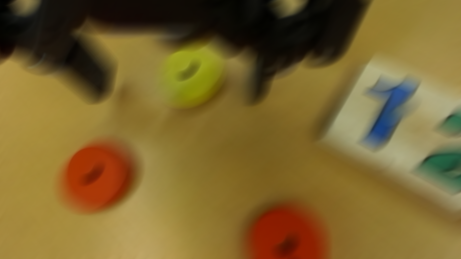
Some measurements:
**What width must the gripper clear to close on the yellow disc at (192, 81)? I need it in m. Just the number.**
0.036

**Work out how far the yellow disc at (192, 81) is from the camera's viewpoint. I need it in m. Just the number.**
0.158

